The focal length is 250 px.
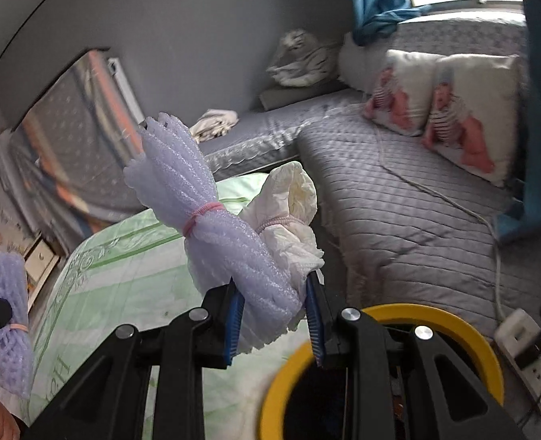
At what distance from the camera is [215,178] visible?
141.6cm

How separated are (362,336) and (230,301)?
49 millimetres

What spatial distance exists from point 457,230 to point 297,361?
443 mm

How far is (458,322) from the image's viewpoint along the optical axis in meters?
0.211

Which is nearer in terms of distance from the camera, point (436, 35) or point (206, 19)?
point (436, 35)

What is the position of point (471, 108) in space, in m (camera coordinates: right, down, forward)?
(0.588, -0.315, 0.484)

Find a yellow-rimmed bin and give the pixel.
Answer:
(471, 328)

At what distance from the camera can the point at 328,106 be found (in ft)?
4.556

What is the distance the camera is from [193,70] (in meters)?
1.831

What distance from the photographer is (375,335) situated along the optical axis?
6.7cm

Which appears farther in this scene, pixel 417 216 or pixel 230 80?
pixel 230 80

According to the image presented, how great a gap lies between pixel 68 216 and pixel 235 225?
283.7 cm

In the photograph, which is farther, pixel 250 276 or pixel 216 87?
pixel 216 87

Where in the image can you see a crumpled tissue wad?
(294,217)

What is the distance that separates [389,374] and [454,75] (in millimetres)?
886

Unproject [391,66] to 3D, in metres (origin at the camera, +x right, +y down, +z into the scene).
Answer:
(0.547, -0.687, 0.858)

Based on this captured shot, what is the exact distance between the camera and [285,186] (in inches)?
6.20

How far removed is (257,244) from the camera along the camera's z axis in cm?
10.8

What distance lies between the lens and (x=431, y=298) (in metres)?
0.346
